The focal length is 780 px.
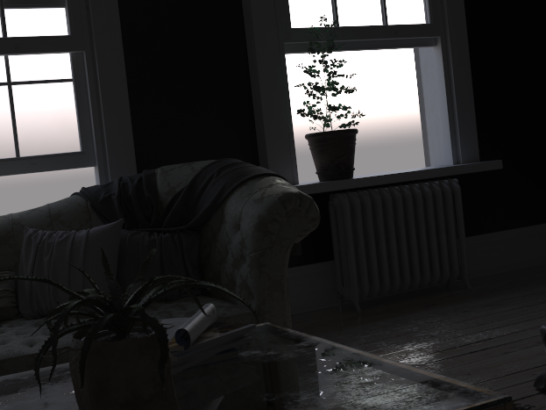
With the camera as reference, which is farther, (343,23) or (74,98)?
(343,23)

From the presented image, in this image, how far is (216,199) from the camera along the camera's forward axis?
3.97 metres

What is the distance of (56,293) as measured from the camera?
3.76 meters

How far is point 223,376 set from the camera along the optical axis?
1.97 m

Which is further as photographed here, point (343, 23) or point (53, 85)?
point (343, 23)

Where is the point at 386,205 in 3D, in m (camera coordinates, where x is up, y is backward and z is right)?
(0.00, -5.48, 0.79)

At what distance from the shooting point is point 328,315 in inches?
212

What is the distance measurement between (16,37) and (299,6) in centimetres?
199

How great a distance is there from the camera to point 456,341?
172 inches

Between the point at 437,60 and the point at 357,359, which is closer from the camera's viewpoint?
the point at 357,359

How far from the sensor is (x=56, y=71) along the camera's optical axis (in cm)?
476

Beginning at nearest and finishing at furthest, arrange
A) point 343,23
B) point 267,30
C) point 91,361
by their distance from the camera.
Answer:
point 91,361, point 267,30, point 343,23

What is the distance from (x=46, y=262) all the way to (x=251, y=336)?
177 centimetres

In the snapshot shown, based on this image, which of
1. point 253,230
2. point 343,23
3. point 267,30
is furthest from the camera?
point 343,23

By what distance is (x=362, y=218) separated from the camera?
5.48 metres

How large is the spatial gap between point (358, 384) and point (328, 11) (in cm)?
421

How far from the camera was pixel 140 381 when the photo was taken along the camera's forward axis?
1604mm

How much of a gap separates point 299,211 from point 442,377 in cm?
192

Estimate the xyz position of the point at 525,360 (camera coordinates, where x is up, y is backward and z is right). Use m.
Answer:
(-0.75, -3.86, 1.22)

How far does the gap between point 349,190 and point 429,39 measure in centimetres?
135

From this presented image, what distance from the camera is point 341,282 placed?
5.50 meters

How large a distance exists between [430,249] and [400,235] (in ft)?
0.97

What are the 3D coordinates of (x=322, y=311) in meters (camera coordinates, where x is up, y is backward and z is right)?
(-0.75, -5.55, 0.34)
